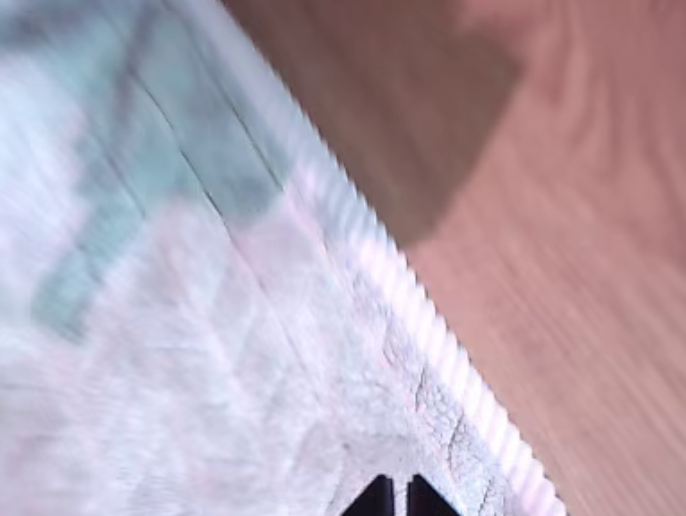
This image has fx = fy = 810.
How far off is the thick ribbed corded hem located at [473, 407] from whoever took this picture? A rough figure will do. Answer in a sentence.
Its depth is about 23 cm.
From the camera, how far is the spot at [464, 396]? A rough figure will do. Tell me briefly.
Depth: 24 cm.
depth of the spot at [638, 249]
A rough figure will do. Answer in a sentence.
Its depth is about 26 cm.
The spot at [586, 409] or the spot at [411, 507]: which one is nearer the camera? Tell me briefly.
The spot at [411, 507], by the look of it.
